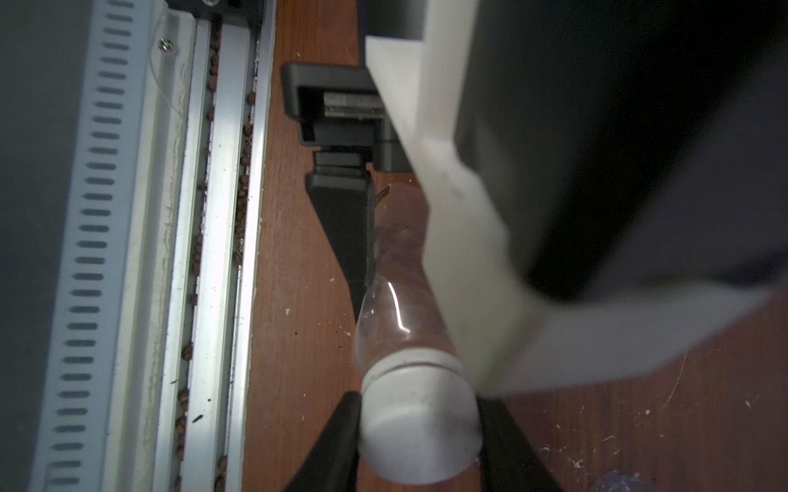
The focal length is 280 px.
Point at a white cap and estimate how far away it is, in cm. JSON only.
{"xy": [420, 439], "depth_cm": 7.6}
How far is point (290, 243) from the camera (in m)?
0.230
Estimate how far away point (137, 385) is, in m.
0.201
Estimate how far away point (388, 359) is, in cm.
8.8
